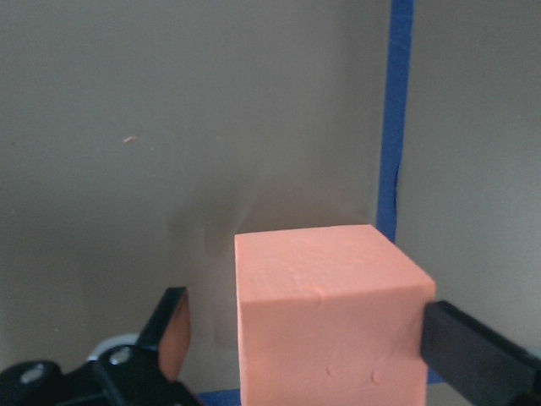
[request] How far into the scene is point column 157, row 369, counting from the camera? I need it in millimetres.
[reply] 96 millimetres, roughly.
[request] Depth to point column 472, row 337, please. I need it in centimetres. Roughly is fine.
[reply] The camera is 11 centimetres from point column 472, row 337.
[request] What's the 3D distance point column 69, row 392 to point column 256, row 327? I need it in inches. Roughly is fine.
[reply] Close to 2 inches.
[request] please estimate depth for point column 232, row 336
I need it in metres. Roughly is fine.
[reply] It's about 0.19 metres away.
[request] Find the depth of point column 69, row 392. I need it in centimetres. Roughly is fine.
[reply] Around 10 centimetres.
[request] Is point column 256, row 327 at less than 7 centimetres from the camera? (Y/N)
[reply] N
